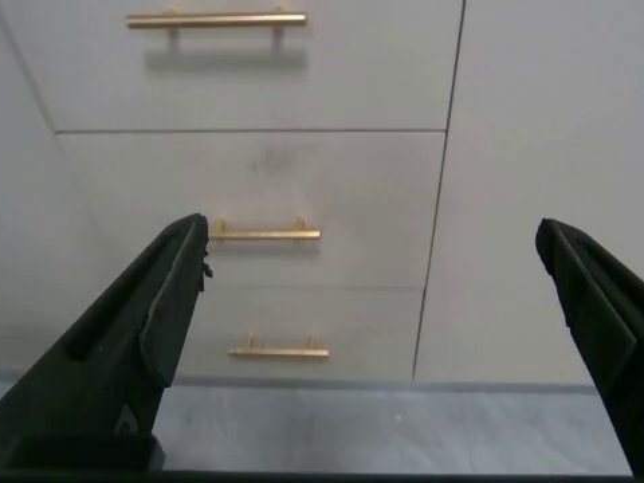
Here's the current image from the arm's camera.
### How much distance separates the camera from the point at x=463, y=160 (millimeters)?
502

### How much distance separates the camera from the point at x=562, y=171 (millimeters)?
509

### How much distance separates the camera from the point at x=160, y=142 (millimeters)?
492

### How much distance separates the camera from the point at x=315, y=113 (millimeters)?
464

